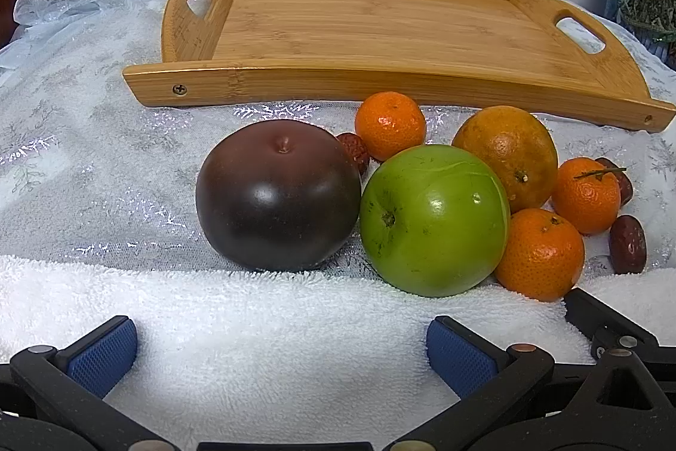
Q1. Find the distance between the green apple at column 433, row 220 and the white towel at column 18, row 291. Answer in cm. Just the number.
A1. 16.3

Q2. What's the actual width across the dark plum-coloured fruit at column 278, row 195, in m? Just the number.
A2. 0.063

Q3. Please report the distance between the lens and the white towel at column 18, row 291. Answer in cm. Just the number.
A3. 15.9

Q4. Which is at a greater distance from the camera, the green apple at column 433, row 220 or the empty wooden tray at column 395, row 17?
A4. empty wooden tray

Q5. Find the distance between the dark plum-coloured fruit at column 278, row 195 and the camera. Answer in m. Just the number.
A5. 0.158

